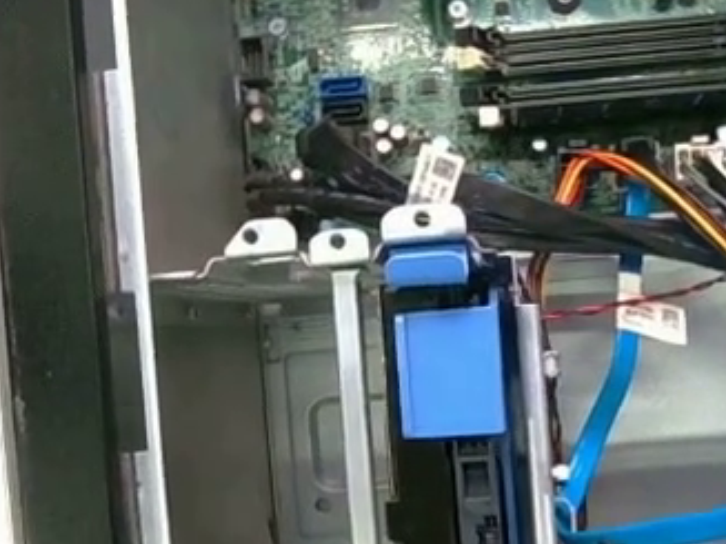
In this image, the depth of the disk at (447, 369) is roughly 7 inches.
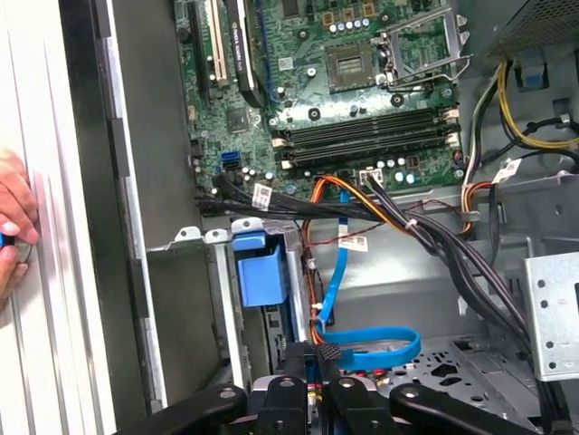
In this image, the depth of the point at (403, 38) is roughly 13 inches.
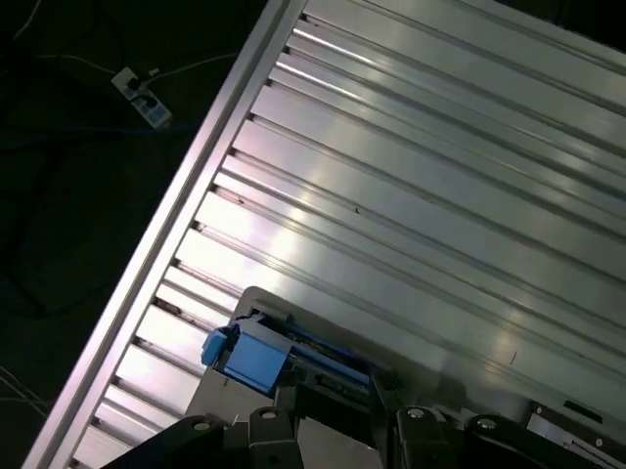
In this image, the depth of the ribbed aluminium table at (440, 147) is roughly 15 inches.
